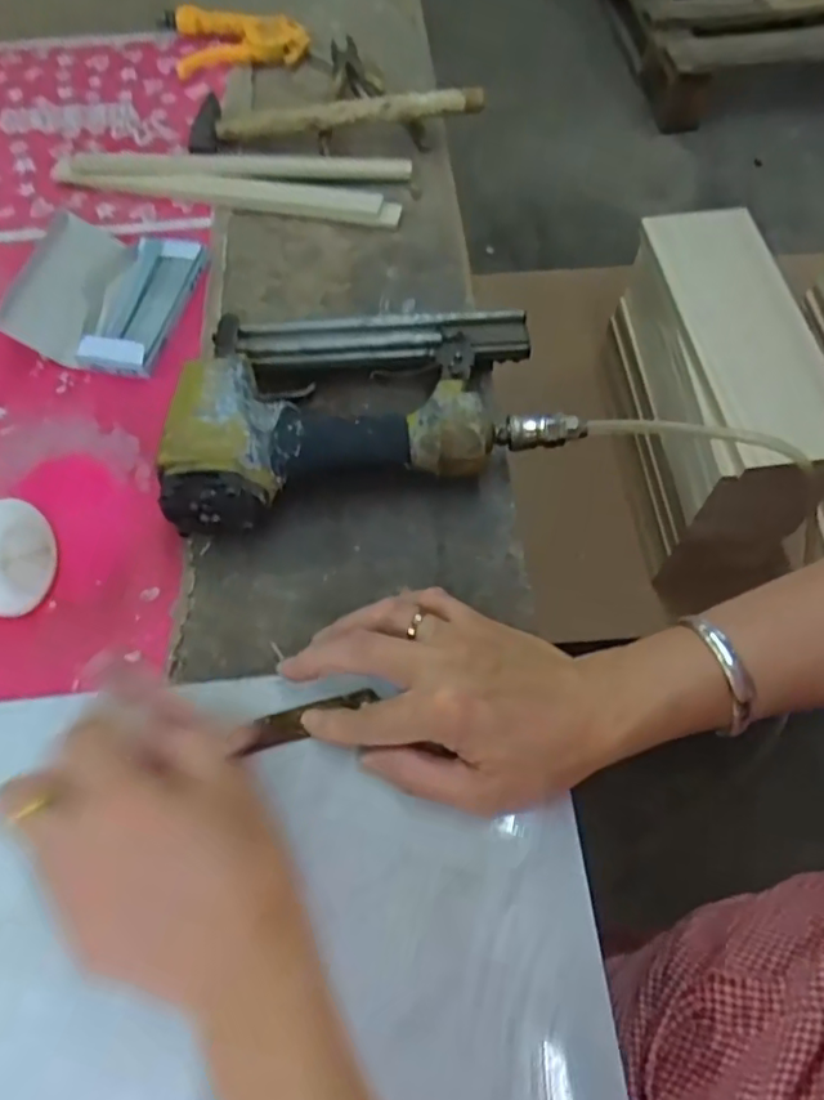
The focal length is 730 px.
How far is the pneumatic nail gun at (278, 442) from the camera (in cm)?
46.6
